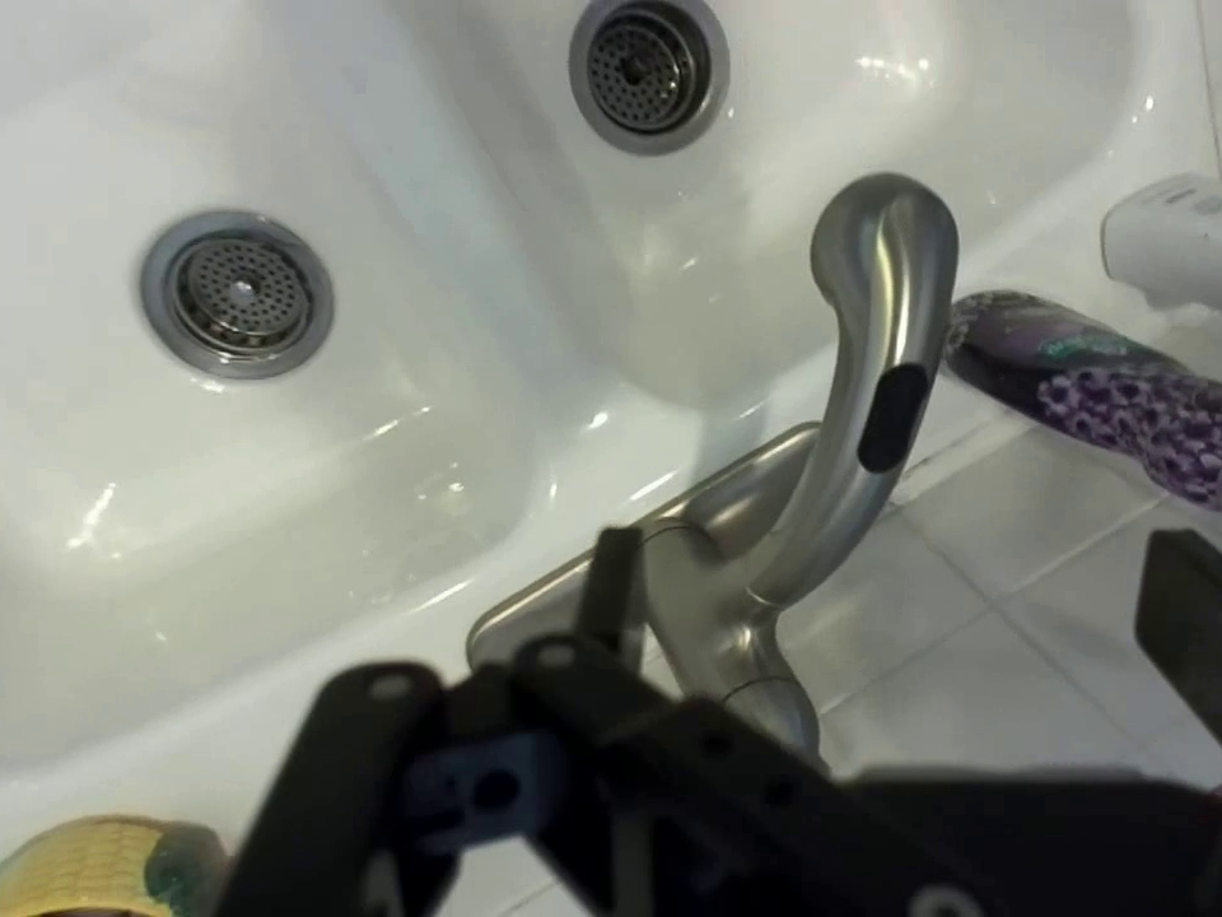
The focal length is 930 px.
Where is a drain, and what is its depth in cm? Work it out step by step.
Location: (236, 278)
Opposite edges: (236, 212), (236, 377)
Apparent span = 377 - 212 = 165 px
Physical span: about 11.1 cm
Depth = focal length * physical span / apparent span = 930 * 11.1 / 165 = 62.6 cm
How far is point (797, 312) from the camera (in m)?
0.61
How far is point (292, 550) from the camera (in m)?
0.63
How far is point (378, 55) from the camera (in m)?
0.43
